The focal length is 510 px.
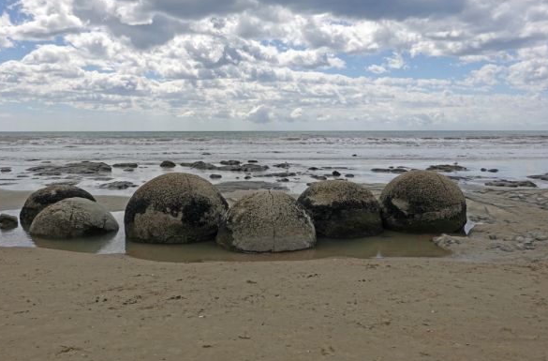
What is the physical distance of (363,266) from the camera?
7.49 meters

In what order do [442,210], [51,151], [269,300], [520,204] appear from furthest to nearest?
[51,151] > [520,204] > [442,210] > [269,300]

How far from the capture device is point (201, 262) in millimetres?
8253

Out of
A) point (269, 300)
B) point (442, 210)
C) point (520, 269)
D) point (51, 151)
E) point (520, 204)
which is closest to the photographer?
point (269, 300)

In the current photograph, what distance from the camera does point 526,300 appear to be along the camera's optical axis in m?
5.88

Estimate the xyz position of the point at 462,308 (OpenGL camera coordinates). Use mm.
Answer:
(2078, -1406, -5618)

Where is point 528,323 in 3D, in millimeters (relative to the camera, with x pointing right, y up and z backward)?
(2595, -1450, -5187)

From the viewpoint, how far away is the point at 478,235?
10.1 metres

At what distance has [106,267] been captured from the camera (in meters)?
7.51

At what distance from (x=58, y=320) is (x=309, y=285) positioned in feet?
9.67

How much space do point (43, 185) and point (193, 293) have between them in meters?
15.0

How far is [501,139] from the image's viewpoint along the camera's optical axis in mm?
79165

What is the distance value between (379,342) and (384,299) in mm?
1264

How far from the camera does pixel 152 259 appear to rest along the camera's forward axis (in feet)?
27.8

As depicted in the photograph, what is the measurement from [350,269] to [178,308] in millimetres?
2763

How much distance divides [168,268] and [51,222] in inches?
150

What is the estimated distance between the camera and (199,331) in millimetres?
4919

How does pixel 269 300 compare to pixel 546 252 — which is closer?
pixel 269 300

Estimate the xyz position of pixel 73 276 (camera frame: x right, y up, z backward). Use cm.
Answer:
(-274, -131, -694)

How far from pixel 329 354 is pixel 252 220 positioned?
15.2ft

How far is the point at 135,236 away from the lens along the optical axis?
31.7 feet

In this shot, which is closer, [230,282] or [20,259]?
[230,282]

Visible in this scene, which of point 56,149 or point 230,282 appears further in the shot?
point 56,149
